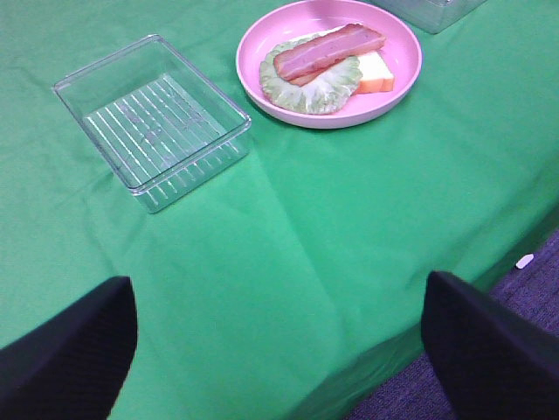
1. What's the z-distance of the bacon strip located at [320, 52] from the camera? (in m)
About 0.489 m.
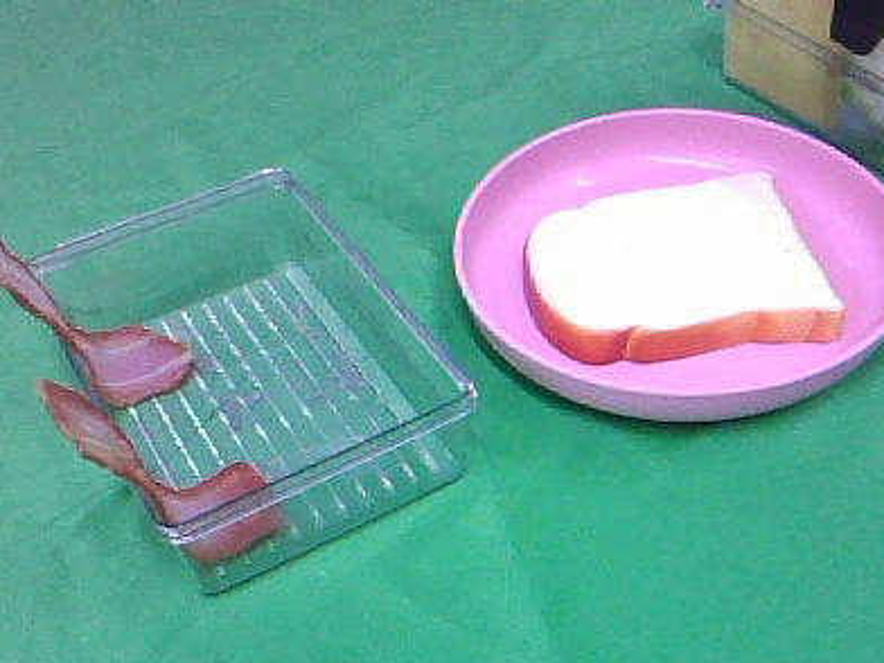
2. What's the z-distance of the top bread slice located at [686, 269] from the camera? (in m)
About 0.506 m.
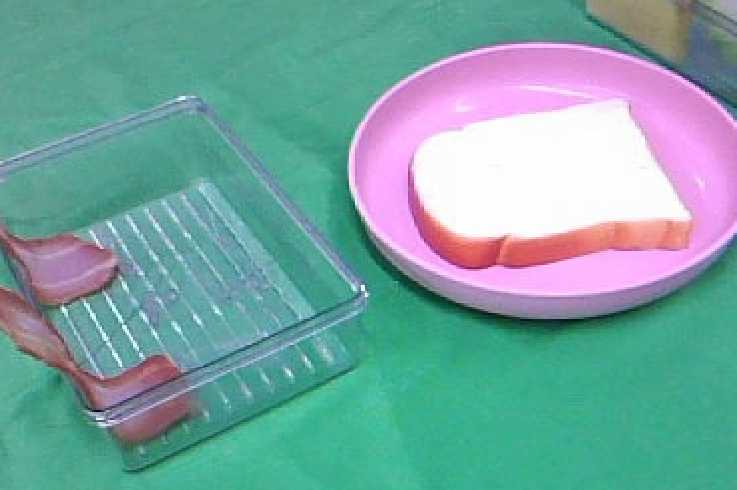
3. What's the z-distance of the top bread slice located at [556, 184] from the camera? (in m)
About 0.506 m.
